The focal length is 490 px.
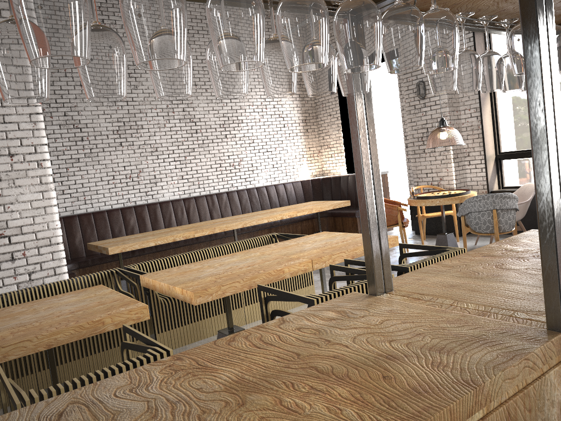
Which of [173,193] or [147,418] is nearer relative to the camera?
[147,418]

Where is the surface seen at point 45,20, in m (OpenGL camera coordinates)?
(-0.30, 0.23, -0.62)

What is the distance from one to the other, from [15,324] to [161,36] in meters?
2.77

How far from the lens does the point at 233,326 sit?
386cm

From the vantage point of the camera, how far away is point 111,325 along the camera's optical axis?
283 centimetres

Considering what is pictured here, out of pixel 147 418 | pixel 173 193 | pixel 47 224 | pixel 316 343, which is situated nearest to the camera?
pixel 147 418

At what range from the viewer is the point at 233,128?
9584 millimetres

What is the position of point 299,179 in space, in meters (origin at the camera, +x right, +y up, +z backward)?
(0.41, 0.46, -10.53)

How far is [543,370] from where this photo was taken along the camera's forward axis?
106 centimetres

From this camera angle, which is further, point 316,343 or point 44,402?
point 316,343

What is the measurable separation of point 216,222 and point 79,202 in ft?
7.63

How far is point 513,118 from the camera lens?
298 inches

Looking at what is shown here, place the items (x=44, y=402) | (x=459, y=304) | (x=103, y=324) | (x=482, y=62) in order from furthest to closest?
(x=103, y=324) > (x=482, y=62) > (x=459, y=304) > (x=44, y=402)

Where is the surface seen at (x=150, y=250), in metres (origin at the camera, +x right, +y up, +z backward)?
(-2.01, -0.77, -7.51)

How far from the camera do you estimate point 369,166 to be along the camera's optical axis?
1.58 m

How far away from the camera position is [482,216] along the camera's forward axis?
215 inches

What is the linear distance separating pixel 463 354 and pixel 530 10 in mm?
775

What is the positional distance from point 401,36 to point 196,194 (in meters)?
8.27

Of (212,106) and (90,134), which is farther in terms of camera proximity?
(212,106)

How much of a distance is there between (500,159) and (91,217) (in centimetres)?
653

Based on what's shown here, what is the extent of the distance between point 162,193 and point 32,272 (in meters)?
4.51

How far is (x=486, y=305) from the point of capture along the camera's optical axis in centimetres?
137

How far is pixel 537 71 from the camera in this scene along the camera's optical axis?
3.56 feet
